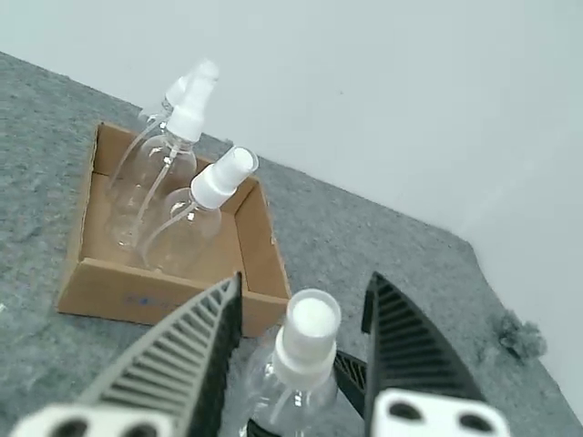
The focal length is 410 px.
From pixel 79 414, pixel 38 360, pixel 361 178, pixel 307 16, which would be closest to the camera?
pixel 79 414

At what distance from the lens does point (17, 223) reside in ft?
0.88

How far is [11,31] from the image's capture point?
1.353 ft

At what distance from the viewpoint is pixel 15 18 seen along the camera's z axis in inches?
15.94

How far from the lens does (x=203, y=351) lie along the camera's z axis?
0.09m

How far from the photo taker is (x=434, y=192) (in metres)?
0.69

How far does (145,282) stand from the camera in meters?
0.26

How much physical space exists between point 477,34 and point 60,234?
50.5 centimetres

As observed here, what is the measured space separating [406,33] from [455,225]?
387 millimetres

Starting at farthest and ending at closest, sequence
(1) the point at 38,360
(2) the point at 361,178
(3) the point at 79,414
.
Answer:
(2) the point at 361,178 > (1) the point at 38,360 > (3) the point at 79,414

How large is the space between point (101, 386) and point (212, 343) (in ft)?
0.08

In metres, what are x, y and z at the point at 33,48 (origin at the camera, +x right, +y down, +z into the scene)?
(-0.266, -0.181, 0.428)

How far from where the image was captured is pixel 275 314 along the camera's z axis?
318mm

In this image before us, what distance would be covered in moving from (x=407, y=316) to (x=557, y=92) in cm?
63.9

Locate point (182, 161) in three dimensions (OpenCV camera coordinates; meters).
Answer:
(-0.080, -0.046, 0.309)

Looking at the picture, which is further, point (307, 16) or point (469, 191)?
point (469, 191)

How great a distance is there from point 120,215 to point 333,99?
0.32m

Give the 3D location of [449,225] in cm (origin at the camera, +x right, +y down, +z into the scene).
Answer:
(29.3, 0.5, 75.3)

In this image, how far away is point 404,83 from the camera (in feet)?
1.75

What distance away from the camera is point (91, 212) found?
1.057 ft

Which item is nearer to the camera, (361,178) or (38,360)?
(38,360)

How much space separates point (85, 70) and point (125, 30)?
6.6 cm

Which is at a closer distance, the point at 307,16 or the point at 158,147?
the point at 158,147
